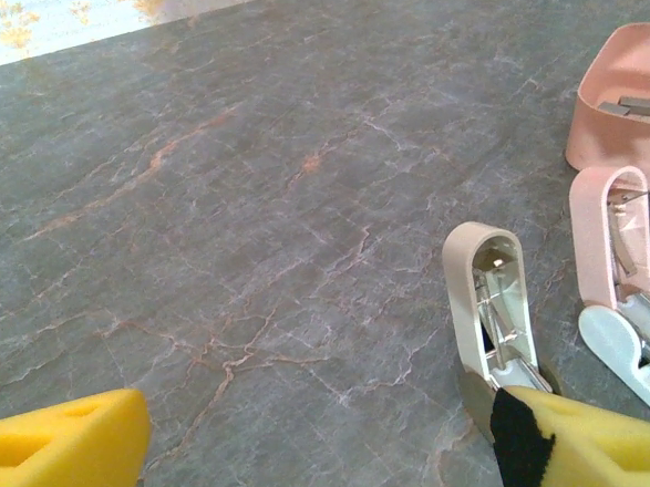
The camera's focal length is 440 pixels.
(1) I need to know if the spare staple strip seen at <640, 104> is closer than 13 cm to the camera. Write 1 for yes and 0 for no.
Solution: 0
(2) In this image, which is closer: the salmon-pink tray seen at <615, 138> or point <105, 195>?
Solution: salmon-pink tray seen at <615, 138>
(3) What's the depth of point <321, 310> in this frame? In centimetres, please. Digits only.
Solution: 21.2
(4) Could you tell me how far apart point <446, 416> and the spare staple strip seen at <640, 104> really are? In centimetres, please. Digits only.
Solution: 26.4
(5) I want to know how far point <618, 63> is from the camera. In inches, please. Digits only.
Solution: 12.3
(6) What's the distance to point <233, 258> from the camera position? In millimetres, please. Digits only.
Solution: 239
